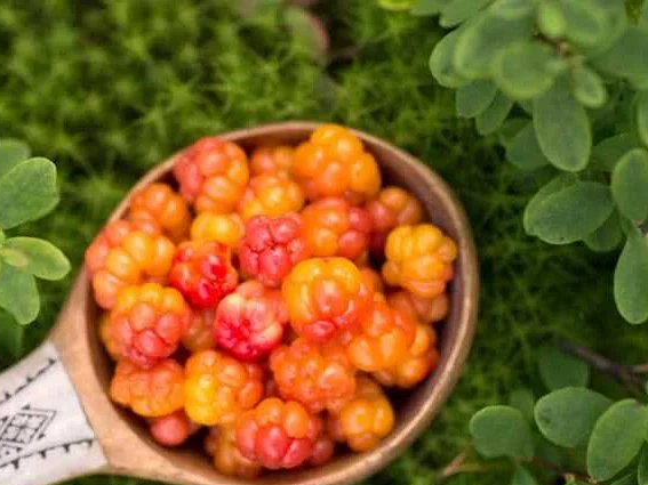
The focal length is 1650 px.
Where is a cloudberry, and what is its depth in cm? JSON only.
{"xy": [127, 258], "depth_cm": 41.8}
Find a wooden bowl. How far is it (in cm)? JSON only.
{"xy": [295, 483], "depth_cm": 42.7}
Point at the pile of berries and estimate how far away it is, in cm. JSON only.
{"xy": [270, 302], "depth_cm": 40.9}
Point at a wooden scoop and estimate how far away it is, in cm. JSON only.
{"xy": [71, 429], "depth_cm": 42.8}
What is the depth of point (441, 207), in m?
0.43
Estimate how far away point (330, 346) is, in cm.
40.9
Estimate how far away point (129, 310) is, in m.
0.41
